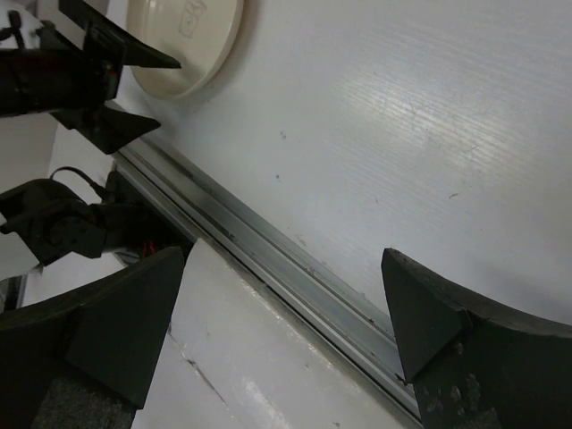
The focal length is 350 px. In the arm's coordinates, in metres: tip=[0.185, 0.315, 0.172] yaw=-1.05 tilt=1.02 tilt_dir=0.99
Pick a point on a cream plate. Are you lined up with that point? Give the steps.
Cream plate: pixel (188, 36)
Spot straight below the gripper: (405, 235)
Error right in the image ≈ -0.252 m
Error up in the image ≈ 0.223 m
Image right, in the arm's axes = (cos(yaw), sin(yaw)) = (cos(-1.05), sin(-1.05)) = (0.498, -0.867)
Image up, in the arm's axes = (-sin(yaw), cos(yaw)) = (0.867, 0.498)
Move = error right * image right + error up * image up = -0.252 * (0.498, -0.867) + 0.223 * (0.867, 0.498) = (0.068, 0.330) m
Target = tip + move = (0.185, 0.315) + (0.068, 0.330) = (0.253, 0.645) m
Distance to move = sqrt(0.068^2 + 0.330^2) = 0.337 m
Lined up (within 0.02 m)? 0.337 >= 0.02, so no
